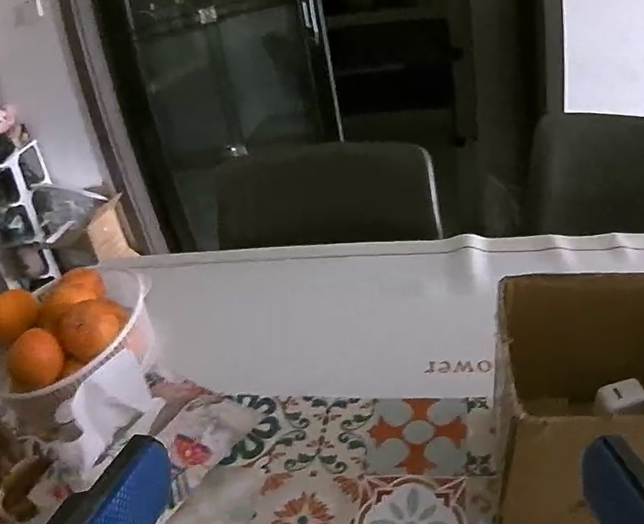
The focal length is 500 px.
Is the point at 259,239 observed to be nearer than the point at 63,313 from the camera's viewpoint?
No

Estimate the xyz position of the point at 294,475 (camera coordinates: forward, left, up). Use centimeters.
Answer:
(43.5, 2.8, -19.7)

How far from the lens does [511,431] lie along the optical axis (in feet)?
0.876

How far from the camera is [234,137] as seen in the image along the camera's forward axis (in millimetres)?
1768

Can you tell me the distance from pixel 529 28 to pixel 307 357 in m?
1.343

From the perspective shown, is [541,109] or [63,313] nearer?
[63,313]

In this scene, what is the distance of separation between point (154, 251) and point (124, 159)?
1.339ft

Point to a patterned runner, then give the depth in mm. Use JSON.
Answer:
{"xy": [316, 500], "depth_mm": 408}

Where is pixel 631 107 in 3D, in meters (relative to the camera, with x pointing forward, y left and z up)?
(1.271, -0.931, 0.495)

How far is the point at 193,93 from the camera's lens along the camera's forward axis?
5.540 ft

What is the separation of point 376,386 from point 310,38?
4.202 feet

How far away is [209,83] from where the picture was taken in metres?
1.654

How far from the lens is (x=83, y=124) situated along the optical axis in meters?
1.685

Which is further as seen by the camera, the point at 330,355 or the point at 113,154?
the point at 113,154

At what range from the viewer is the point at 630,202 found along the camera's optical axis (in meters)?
0.767

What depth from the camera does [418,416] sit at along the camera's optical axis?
466 millimetres

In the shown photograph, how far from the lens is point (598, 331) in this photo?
14.69 inches

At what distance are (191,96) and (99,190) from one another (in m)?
0.525
